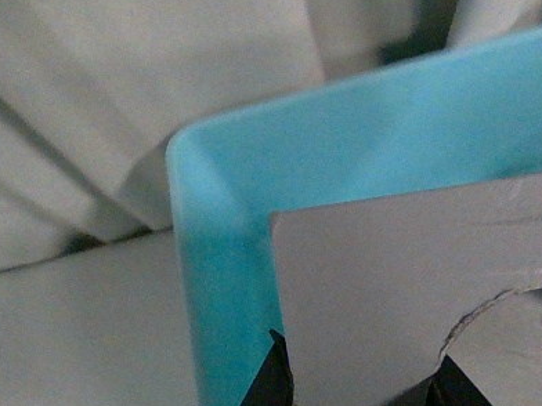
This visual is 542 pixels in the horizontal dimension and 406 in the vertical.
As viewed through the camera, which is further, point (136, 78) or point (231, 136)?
point (231, 136)

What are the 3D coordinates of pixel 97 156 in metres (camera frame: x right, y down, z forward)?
(-0.072, -0.019, 0.233)

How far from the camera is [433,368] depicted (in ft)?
0.28

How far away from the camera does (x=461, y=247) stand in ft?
0.28

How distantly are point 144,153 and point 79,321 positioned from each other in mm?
125

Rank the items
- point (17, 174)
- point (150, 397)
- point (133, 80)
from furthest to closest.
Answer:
1. point (150, 397)
2. point (17, 174)
3. point (133, 80)

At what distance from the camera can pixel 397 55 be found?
23.7cm

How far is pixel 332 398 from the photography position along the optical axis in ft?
0.28

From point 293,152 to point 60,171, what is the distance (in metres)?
0.10

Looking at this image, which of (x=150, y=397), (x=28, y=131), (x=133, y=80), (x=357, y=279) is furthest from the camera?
(x=150, y=397)

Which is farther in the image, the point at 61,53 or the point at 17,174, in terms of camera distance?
the point at 17,174

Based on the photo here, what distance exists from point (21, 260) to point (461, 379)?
301mm

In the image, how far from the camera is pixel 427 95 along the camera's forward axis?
22.5 cm

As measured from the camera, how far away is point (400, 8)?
0.713 feet

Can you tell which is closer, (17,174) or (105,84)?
(105,84)

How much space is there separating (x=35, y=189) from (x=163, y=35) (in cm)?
11.7

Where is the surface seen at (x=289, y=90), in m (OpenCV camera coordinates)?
(0.008, -0.046, 0.228)

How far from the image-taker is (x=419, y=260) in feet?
0.28

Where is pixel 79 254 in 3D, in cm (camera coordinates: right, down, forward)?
(-11.3, 3.1, 33.1)

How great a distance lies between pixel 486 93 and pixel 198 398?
0.17 meters

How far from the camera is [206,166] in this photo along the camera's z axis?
0.23 m

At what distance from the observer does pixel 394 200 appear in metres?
0.09
